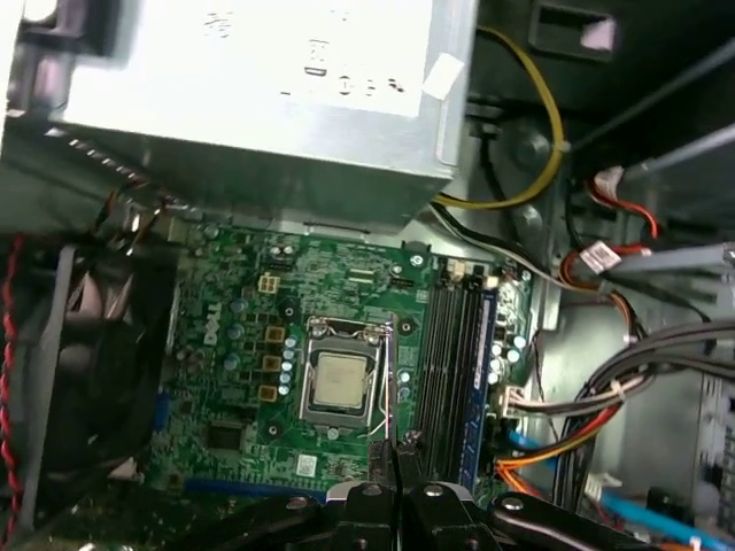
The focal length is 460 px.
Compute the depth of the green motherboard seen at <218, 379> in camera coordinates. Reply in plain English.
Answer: Roughly 28.5 centimetres from the viewpoint.
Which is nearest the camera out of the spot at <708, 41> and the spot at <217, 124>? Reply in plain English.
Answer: Looks like the spot at <217, 124>.
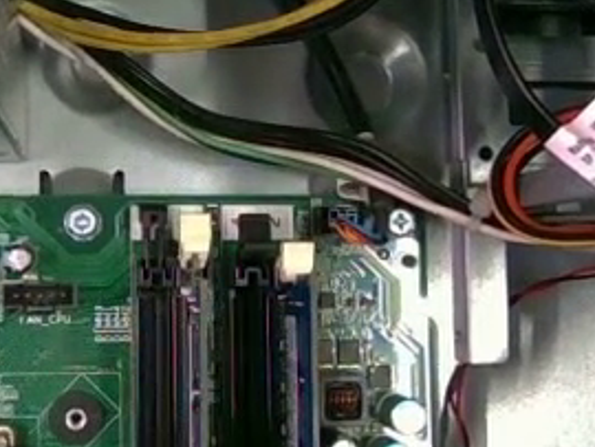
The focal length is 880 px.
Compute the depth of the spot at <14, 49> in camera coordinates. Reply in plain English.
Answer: Roughly 17.3 centimetres from the viewpoint.
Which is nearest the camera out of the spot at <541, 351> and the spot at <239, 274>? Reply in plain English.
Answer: Looks like the spot at <239, 274>.
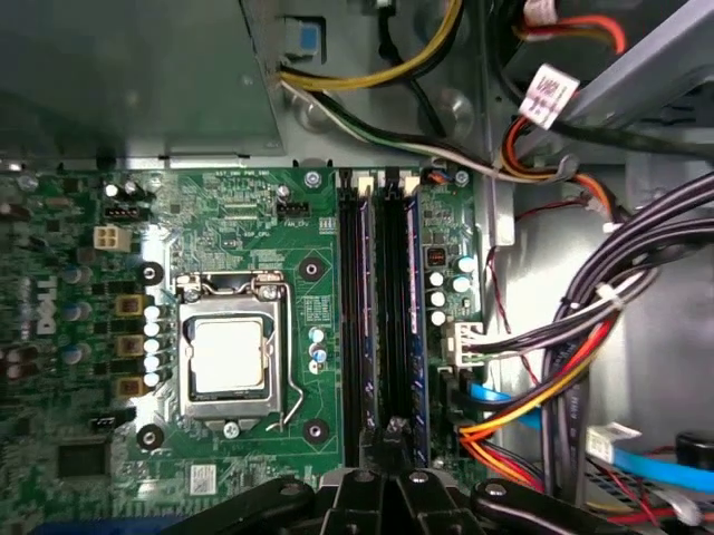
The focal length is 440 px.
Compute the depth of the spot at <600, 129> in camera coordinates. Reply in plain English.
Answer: Roughly 15.4 centimetres from the viewpoint.
